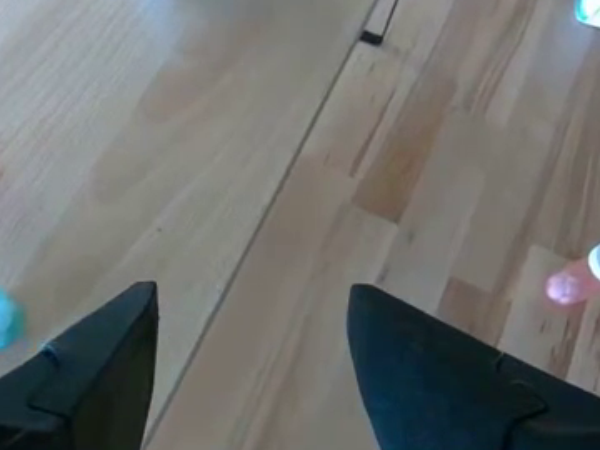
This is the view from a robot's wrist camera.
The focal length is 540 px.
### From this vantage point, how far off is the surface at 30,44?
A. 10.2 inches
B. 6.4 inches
A

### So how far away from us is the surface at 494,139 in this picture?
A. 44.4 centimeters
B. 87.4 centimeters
A

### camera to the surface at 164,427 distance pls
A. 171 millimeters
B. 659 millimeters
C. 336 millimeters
C

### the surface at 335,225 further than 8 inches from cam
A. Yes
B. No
A

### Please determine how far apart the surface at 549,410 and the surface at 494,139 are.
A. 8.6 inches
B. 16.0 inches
B

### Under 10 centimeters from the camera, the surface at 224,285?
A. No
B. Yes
A

